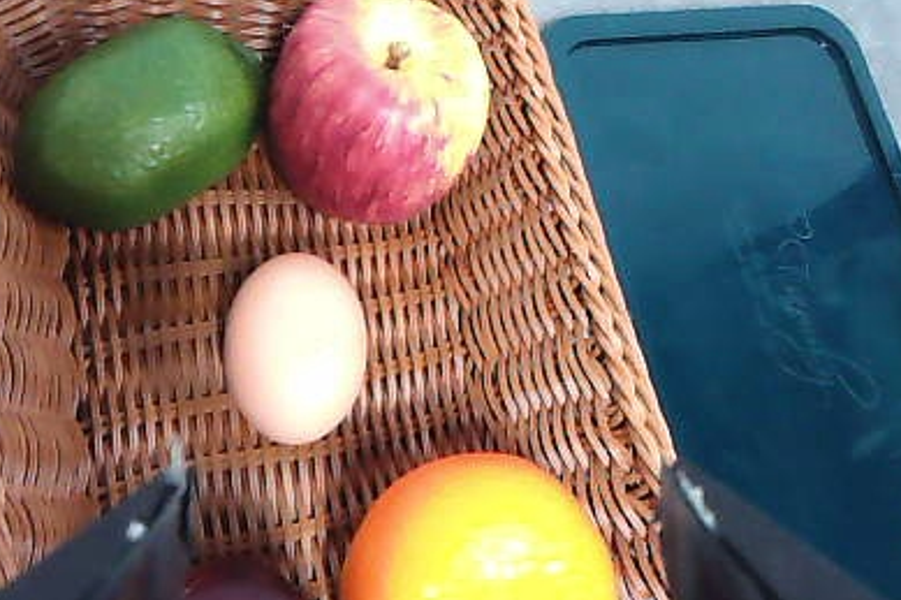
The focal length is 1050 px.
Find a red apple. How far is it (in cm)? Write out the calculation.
Location: (378, 96)
Edge pixels: (274, 72), (481, 141)
Size in pixels = √((481 - 274)² + (141 - 72)²) = 218 px
Actual size ≈ 6.9 cm
Depth = focal length · actual size / size in pixels = 1050 · 6.9 / 218 = 33.2 cm
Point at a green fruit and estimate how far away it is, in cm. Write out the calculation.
Location: (154, 116)
Edge pixels: (26, 197), (252, 51)
Size in pixels = √((252 - 26)² + (197 - 51)²) = 269 px
Actual size ≈ 8.3 cm
Depth = focal length · actual size / size in pixels = 1050 · 8.3 / 269 = 32.4 cm
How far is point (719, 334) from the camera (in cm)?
41.2
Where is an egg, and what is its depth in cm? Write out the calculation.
Location: (297, 320)
Edge pixels: (296, 253), (296, 443)
Size in pixels = 443 - 253 = 190 px
Actual size ≈ 5.9 cm
Depth = focal length · actual size / size in pixels = 1050 · 5.9 / 190 = 32.6 cm
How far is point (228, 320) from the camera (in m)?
0.324
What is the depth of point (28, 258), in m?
0.315
